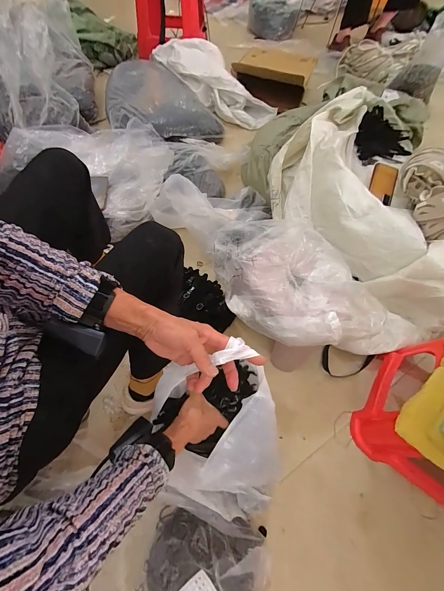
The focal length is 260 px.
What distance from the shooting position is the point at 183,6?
122.2cm

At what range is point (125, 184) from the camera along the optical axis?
2.526ft

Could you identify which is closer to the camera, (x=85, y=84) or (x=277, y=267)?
(x=277, y=267)

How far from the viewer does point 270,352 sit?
777 millimetres

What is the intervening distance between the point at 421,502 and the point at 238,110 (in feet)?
5.11

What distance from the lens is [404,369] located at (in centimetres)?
81.0

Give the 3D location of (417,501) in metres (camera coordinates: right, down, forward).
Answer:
(0.428, 0.460, 0.653)

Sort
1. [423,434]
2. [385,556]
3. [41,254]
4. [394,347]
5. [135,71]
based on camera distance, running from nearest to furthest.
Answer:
[41,254]
[423,434]
[385,556]
[394,347]
[135,71]

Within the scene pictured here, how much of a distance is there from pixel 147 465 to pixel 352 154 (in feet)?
3.68

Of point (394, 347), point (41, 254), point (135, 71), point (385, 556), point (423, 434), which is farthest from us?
point (135, 71)

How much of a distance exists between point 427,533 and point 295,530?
0.28 metres

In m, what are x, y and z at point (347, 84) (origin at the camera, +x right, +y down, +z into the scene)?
(0.594, -1.024, 1.284)

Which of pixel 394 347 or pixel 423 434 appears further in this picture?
pixel 394 347

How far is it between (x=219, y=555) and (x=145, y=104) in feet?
4.61

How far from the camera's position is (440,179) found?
2.823 feet

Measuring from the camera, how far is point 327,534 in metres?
0.62

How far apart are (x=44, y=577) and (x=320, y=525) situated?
61.6cm

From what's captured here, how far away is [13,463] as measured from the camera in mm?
274

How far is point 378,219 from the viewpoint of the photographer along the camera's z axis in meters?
0.80

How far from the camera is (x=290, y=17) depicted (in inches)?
77.87

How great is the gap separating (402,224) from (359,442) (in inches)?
23.37

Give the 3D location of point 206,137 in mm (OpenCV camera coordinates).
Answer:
(-76, -696, 1115)
